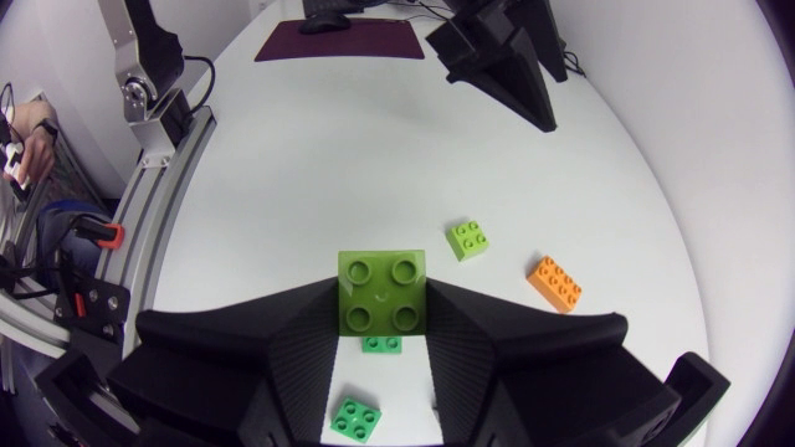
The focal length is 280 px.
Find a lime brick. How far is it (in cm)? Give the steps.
Pixel: (380, 292)
Edge pixels: (381, 251), (383, 336)
Apparent size = sqrt((383 - 381)^2 + (336 - 251)^2) = 85 px
Real size ≈ 3.0 cm
Distance = focal length * real size / apparent size = 280 * 3.0 / 85 = 9.9 cm
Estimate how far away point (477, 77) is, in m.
0.156
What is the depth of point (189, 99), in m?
0.399
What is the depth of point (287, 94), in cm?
40.9
